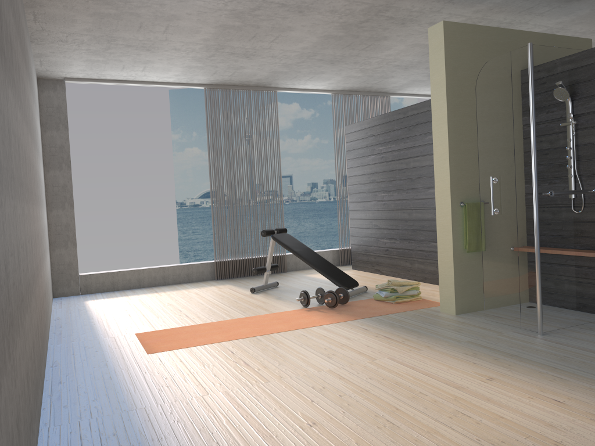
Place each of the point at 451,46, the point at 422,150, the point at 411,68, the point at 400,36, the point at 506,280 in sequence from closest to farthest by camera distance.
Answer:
the point at 506,280, the point at 451,46, the point at 400,36, the point at 422,150, the point at 411,68

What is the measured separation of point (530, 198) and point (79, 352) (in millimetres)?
3518

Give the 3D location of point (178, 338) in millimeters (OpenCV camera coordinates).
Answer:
(-965, 932, 4164)

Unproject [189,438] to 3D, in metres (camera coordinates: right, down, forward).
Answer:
(-0.49, 0.98, 2.34)

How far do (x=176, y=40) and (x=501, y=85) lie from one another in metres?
3.20

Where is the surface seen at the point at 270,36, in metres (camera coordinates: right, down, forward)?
(-0.28, -1.92, 5.29)

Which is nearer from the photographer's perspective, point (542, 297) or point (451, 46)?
point (542, 297)

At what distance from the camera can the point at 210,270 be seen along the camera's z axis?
7.38 metres

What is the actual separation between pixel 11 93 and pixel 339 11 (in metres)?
3.23

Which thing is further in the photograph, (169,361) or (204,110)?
(204,110)

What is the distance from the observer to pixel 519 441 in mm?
2145

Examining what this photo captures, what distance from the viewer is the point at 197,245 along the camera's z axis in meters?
37.9

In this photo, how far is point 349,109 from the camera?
26.9ft

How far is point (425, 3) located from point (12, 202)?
3.94 meters

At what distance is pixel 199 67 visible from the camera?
633cm

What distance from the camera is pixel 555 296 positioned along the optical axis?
12.3ft

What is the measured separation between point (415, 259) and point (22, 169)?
472 cm

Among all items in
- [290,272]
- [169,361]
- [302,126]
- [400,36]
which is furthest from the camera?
[302,126]

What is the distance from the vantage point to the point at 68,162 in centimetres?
660

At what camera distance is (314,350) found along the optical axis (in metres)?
3.62

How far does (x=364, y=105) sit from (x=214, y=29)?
383 cm

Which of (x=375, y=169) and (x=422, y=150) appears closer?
(x=422, y=150)

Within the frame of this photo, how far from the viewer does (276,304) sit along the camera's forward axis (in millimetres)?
5382
